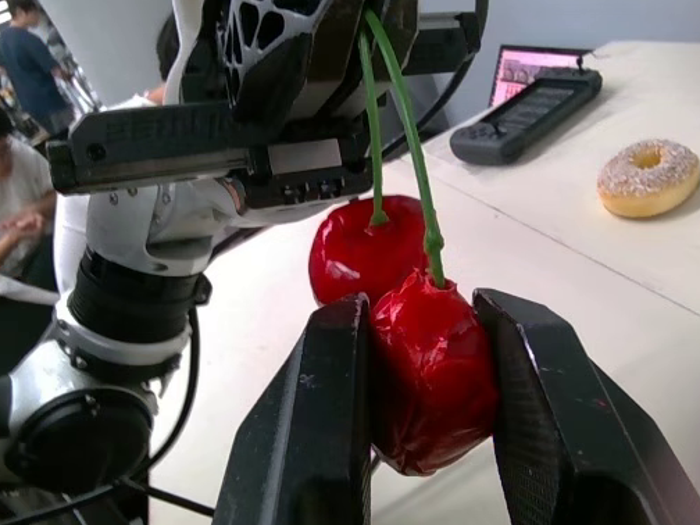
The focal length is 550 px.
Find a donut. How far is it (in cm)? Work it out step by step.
Pixel: (653, 175)
Endpoints: (603, 200), (695, 154)
Size in the image = √((695 - 603)² + (200 - 154)²) = 103 px
True size ≈ 8.0 cm
Depth = focal length · true size / size in the image = 550 · 8.0 / 103 = 42.7 cm
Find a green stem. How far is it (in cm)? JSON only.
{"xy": [378, 217], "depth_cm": 11.5}
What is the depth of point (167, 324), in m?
0.271
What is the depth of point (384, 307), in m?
0.086
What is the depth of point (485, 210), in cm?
56.5
